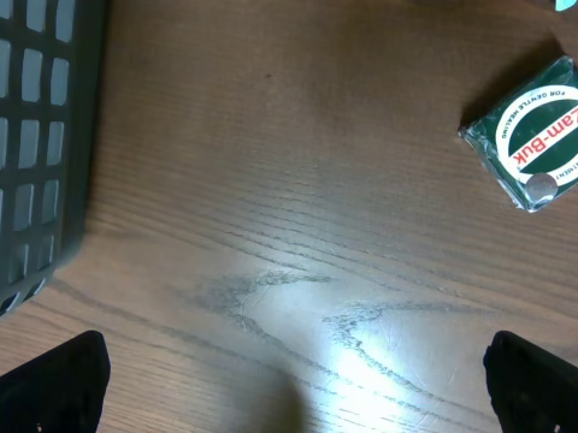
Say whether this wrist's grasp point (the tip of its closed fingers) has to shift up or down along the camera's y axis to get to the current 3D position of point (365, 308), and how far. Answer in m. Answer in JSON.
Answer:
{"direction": "down", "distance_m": 0.031}

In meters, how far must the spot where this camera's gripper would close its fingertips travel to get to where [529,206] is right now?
0.19

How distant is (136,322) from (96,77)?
18.7 centimetres

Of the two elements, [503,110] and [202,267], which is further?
[202,267]

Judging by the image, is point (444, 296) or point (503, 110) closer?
point (503, 110)

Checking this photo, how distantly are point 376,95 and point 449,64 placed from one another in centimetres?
4.7

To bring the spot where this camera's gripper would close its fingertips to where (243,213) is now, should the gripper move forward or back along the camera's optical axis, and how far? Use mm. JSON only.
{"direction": "forward", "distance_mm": 183}

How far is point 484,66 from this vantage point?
23.5cm

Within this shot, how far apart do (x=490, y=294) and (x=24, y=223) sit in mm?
292

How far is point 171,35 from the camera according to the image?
26.7 centimetres

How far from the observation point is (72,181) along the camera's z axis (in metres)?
0.27

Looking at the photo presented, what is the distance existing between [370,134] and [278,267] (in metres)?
0.11

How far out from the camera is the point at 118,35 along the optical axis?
0.27 metres

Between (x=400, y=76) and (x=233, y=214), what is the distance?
14.5cm

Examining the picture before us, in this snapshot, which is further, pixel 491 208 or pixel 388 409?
pixel 388 409

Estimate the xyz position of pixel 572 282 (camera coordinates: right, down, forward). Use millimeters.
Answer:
(182, 42, 246)

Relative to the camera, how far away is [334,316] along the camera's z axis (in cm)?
27.9

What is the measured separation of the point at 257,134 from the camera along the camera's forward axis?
268 mm

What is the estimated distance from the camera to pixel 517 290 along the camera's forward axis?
0.25 meters

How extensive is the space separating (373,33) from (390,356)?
8.59 inches

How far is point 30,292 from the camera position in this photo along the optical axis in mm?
251

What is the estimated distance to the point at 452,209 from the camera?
253mm

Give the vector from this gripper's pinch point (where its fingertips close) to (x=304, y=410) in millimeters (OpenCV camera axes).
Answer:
(11, 114, 201)

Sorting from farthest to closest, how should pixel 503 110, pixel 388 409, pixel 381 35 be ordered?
pixel 388 409, pixel 381 35, pixel 503 110

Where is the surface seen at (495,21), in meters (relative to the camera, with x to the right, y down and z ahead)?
(0.123, -0.117, 0.230)

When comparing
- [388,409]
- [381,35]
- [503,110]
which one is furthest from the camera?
[388,409]

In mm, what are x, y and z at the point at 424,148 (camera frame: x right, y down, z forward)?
(87, -44, 249)
